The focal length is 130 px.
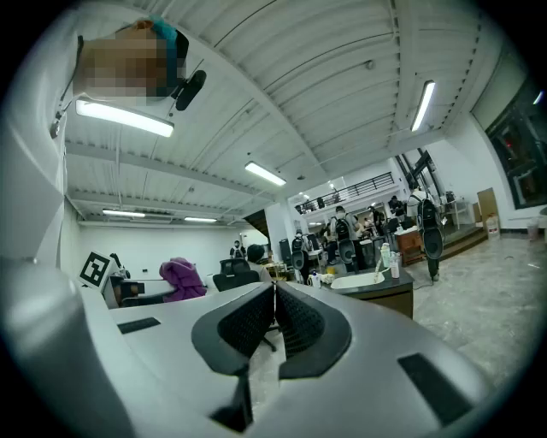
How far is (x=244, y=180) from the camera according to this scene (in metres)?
3.088

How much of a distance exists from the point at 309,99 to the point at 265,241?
455.4cm

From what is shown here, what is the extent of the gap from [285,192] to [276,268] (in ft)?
7.567

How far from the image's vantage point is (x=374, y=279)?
89.4 cm

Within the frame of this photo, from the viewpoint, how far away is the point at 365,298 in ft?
2.295

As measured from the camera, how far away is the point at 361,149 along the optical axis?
2.506 meters

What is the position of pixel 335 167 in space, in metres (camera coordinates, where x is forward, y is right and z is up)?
(3.190, 1.662, 1.395)

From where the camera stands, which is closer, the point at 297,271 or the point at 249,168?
the point at 249,168

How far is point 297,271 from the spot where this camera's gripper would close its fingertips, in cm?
377.2

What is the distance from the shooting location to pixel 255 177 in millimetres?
3027

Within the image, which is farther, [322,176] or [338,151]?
[322,176]

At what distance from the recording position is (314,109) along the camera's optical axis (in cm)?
146.3

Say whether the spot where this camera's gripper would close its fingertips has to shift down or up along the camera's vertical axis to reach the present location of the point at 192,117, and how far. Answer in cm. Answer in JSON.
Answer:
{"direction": "up", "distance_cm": 132.0}

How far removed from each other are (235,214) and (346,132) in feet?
13.440

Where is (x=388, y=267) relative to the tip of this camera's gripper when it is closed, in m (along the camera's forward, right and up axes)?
(0.770, 1.009, -0.376)

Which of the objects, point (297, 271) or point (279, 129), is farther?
point (297, 271)

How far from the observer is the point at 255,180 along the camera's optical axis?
319.3 cm

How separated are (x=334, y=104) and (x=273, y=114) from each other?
0.937 metres

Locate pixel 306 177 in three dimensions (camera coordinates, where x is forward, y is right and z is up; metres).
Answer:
(3.541, 0.917, 1.172)

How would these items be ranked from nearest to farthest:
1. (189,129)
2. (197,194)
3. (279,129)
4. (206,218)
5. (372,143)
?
(189,129) < (279,129) < (372,143) < (197,194) < (206,218)

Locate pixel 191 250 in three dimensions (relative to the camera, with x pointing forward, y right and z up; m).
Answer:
(4.154, -2.981, -1.147)

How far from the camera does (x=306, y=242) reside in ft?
10.844

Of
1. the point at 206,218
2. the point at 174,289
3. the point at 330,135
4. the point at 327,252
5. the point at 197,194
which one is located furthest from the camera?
the point at 206,218

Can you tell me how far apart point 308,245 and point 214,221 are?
3309 mm

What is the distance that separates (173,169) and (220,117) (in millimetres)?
1306

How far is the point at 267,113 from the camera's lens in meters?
1.449

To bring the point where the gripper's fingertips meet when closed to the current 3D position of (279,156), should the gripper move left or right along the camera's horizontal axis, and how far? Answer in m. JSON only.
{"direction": "right", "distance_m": 0.119}
